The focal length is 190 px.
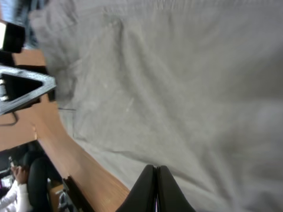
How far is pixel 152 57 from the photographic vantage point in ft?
0.654

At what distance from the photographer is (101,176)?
363 millimetres

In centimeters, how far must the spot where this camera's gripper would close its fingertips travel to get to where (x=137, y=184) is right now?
2.6

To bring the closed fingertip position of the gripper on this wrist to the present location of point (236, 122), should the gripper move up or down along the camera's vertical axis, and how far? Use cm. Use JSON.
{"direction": "up", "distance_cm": 2.2}

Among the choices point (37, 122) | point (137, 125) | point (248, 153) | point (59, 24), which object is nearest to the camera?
point (248, 153)

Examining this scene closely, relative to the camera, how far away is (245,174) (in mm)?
141

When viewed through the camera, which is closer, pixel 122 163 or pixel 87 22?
pixel 122 163

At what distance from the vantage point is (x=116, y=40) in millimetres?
241

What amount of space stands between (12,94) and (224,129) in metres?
0.275

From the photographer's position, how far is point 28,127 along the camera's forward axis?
87.2 cm

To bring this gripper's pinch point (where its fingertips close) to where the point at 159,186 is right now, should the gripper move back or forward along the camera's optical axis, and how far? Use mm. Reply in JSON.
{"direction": "back", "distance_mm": 24}

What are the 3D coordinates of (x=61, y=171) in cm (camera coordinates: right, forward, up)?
(-24.2, 60.1, -19.9)

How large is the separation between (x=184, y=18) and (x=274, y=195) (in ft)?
0.504

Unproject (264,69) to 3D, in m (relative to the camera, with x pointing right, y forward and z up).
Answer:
(0.081, 0.119, 0.024)

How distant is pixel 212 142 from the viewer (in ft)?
0.523

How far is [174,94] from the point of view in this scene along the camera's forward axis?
0.606 ft

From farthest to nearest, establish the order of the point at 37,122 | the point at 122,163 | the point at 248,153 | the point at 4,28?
the point at 37,122, the point at 4,28, the point at 122,163, the point at 248,153

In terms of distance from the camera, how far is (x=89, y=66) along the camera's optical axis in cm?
30.5

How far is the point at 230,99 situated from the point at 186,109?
1.74 inches

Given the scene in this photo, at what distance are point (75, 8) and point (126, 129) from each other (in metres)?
0.223

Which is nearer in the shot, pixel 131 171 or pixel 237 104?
pixel 237 104

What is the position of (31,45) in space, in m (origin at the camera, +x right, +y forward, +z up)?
(-0.270, 0.490, 0.149)

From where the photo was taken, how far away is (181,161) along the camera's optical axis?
17.1 cm

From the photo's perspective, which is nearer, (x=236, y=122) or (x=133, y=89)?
(x=236, y=122)

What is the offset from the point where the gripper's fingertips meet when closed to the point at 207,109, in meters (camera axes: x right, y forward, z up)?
(0.049, 0.063, 0.032)

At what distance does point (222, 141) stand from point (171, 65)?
8.3 centimetres

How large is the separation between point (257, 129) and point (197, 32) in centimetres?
8.8
